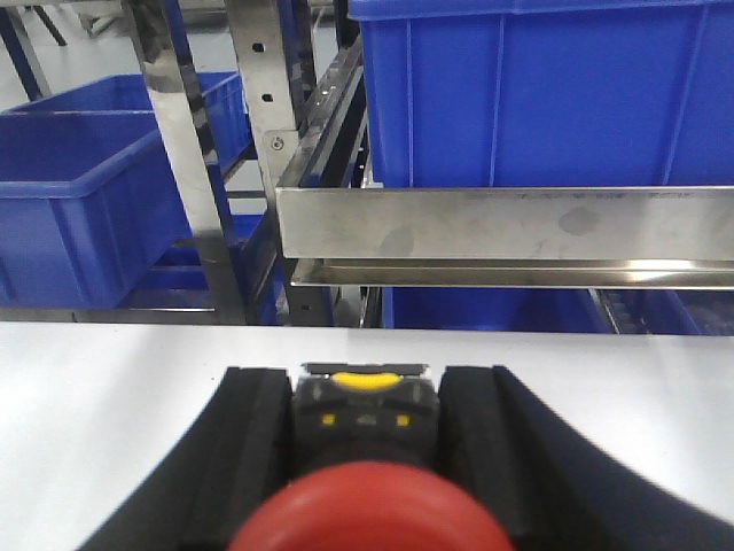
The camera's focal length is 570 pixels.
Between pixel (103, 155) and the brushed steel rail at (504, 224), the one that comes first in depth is the brushed steel rail at (504, 224).
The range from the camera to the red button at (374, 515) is 72 mm.
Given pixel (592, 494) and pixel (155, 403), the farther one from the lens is pixel (155, 403).
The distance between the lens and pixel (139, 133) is 934 mm.
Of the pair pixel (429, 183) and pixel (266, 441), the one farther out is pixel (429, 183).
